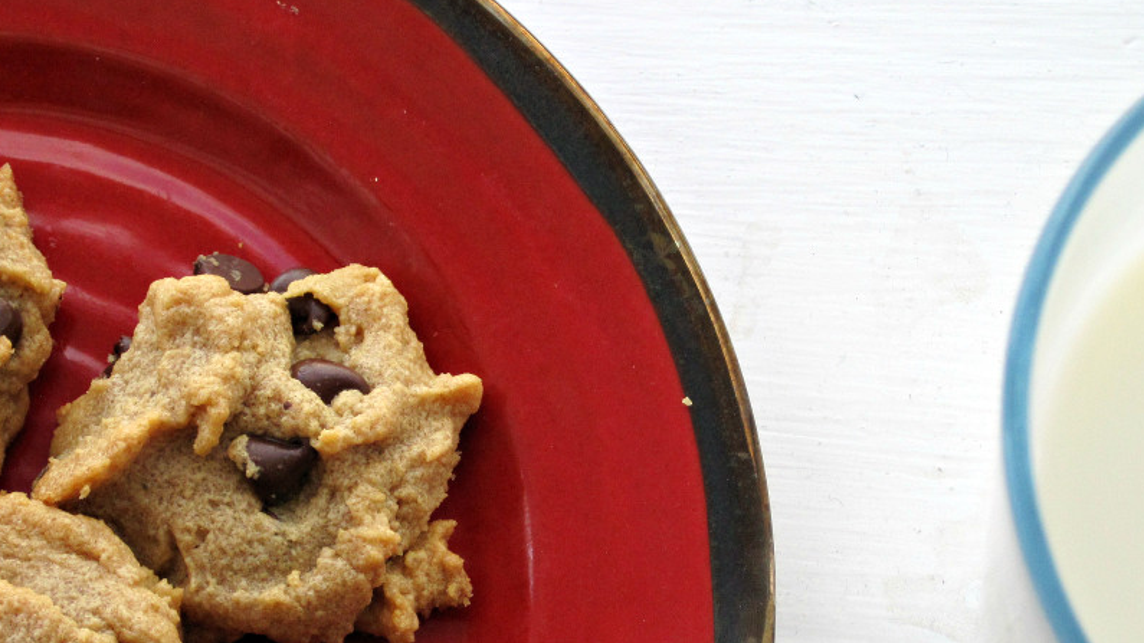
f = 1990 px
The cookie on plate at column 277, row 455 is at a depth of 25.3 centimeters.
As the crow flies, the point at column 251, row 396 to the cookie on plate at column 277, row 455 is 0.8 centimeters.
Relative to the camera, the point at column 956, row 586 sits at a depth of 27.7 centimeters.
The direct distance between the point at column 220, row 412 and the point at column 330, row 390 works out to 1.5 centimeters.
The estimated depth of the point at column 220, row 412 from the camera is 24.9 centimeters.
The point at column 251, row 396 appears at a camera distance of 25.5 centimeters.
